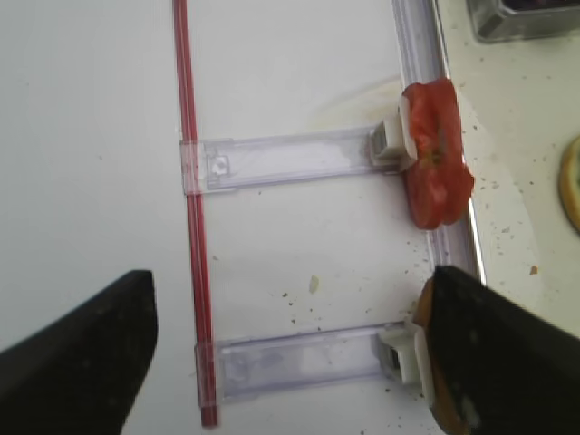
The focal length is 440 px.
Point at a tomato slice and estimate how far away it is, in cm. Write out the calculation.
Position in the image: (439, 181)
Endpoints: (421, 83), (447, 224)
Apparent size = √((447 − 421)² + (224 − 83)²) = 143 px
Physical size ≈ 8.8 cm
Depth = focal length × physical size ÷ apparent size = 440 × 8.8 ÷ 143 = 27.1 cm
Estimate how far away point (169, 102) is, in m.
0.323
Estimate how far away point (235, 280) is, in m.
0.306
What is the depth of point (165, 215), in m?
0.311
